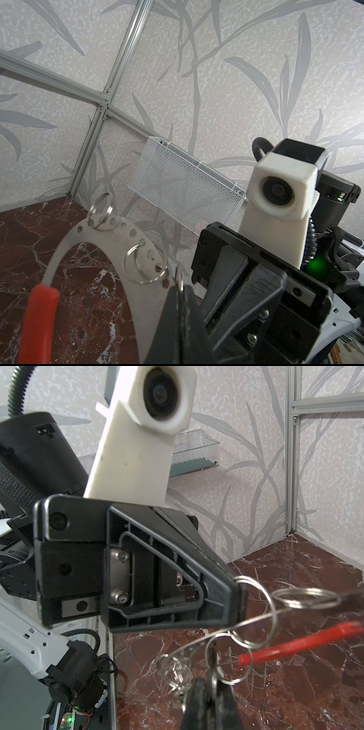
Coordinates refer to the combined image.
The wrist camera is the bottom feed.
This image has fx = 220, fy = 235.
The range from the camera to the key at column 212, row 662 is 11 centimetres.
